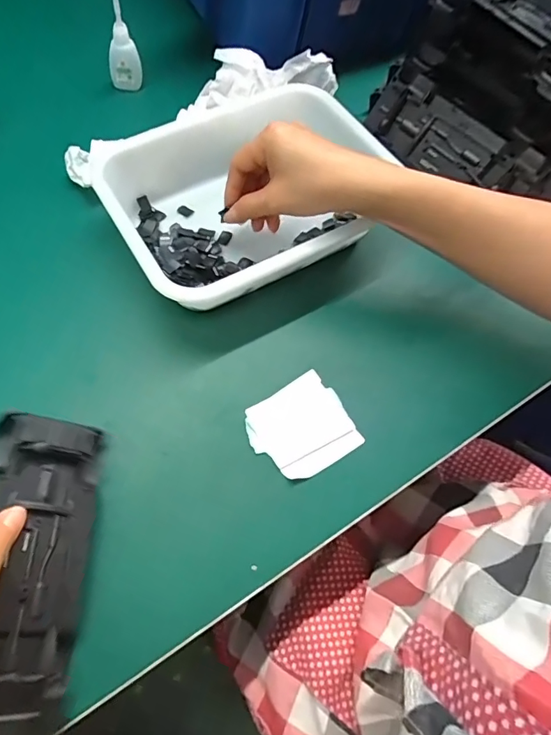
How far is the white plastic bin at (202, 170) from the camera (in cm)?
42.3
